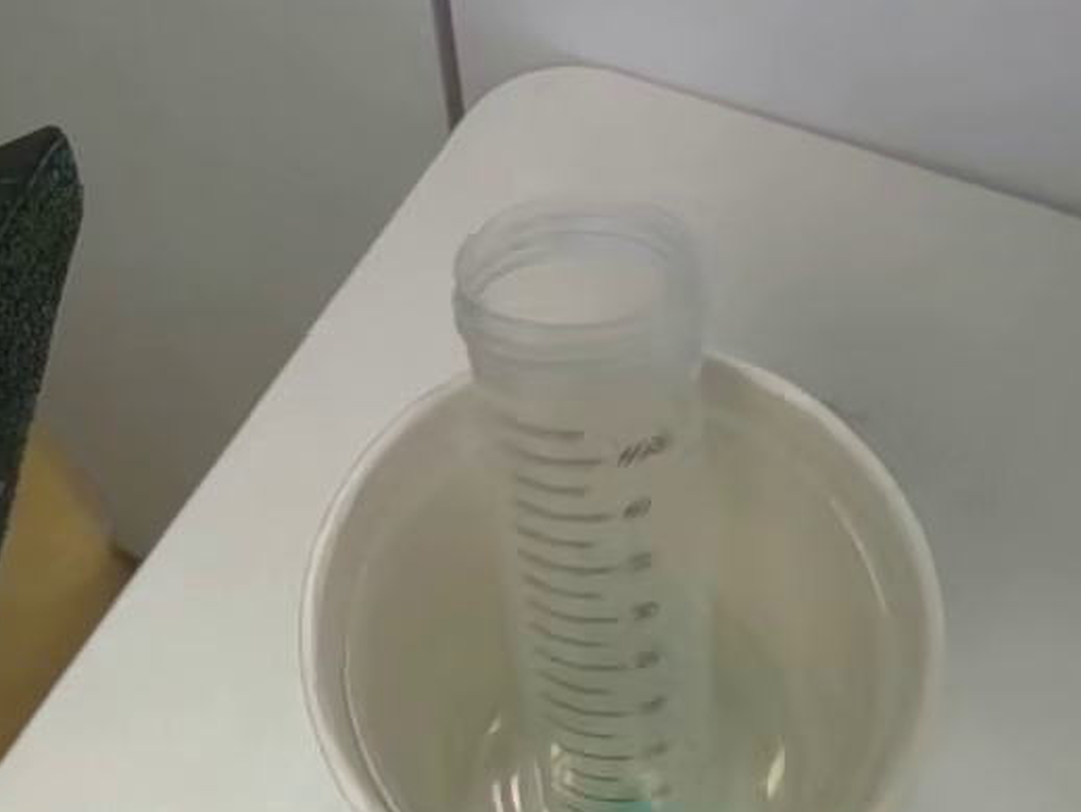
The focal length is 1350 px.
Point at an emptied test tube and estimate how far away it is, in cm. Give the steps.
Position in the image: (587, 662)
Edges: (502, 565), (713, 557)
Apparent size = √((713 − 502)² + (565 − 557)²) = 211 px
Physical size ≈ 3.0 cm
Depth = focal length × physical size ÷ apparent size = 1350 × 3.0 ÷ 211 = 19.2 cm
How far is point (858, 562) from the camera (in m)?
0.18
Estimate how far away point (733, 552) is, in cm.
19.5
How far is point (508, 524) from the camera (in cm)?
20.0
